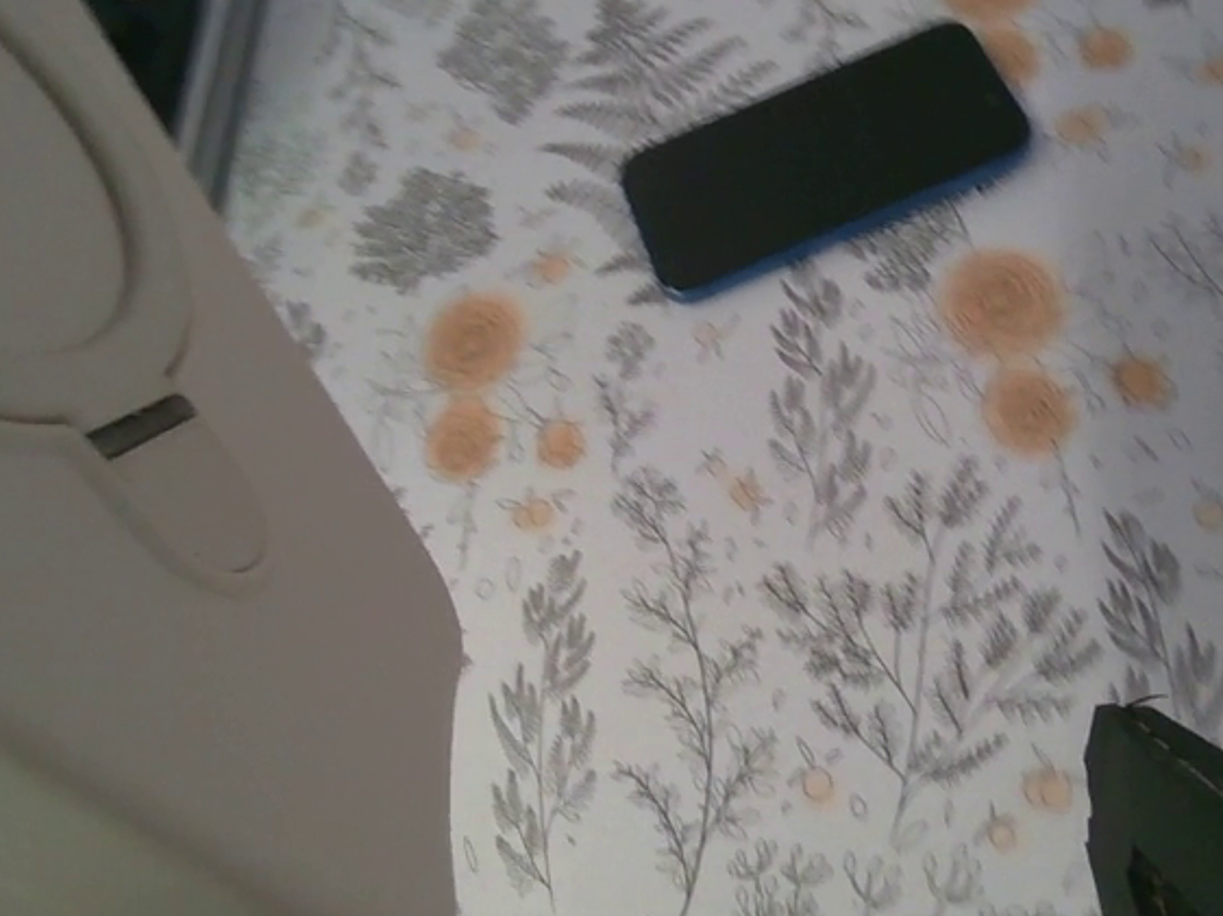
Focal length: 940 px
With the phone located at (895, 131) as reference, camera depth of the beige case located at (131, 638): closer.
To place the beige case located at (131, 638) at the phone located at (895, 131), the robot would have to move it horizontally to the right in the image.
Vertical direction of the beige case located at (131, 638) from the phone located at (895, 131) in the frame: down
